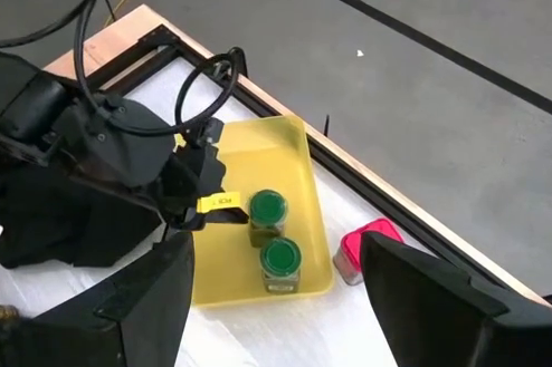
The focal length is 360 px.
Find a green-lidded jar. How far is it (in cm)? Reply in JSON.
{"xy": [281, 256], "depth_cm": 38.7}
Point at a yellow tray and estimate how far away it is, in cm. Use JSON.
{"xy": [264, 151], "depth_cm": 57.5}
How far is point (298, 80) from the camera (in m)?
1.726
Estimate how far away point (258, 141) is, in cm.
56.8
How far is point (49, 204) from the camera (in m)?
0.502
